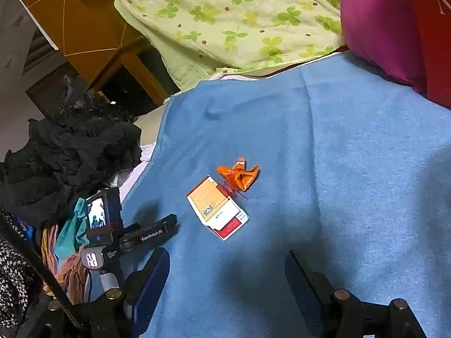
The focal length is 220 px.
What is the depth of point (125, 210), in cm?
54.5
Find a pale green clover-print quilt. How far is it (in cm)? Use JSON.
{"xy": [255, 8], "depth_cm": 64.7}
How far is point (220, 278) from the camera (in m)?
0.245
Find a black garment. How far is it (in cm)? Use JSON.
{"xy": [68, 158], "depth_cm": 65.8}
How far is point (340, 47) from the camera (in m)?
0.556
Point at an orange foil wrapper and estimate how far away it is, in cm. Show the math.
Pixel: (239, 178)
Edge pixels: (224, 181), (258, 167)
Span in pixels = √((258 − 224)² + (181 − 167)²) = 37 px
True span ≈ 5.4 cm
Distance from the camera = focal length × true span / span in pixels = 220 × 5.4 / 37 = 32.1 cm
